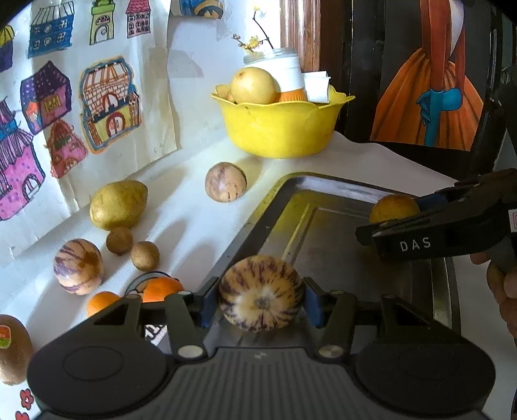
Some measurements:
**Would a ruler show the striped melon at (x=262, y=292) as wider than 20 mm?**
Yes.

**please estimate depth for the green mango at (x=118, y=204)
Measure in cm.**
About 21.2 cm.

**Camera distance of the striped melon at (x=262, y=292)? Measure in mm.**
About 121 mm.

